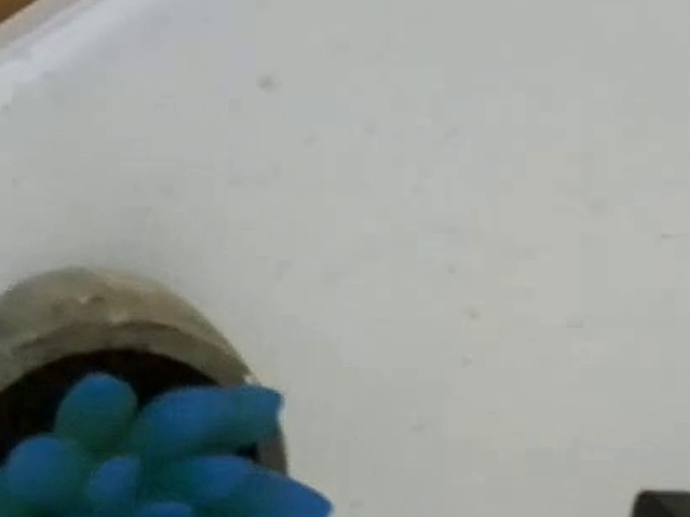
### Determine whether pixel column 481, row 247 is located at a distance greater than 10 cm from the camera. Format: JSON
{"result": true}

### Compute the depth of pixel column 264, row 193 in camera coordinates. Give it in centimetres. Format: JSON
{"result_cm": 24.1}

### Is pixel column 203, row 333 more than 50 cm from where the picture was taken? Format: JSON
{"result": false}

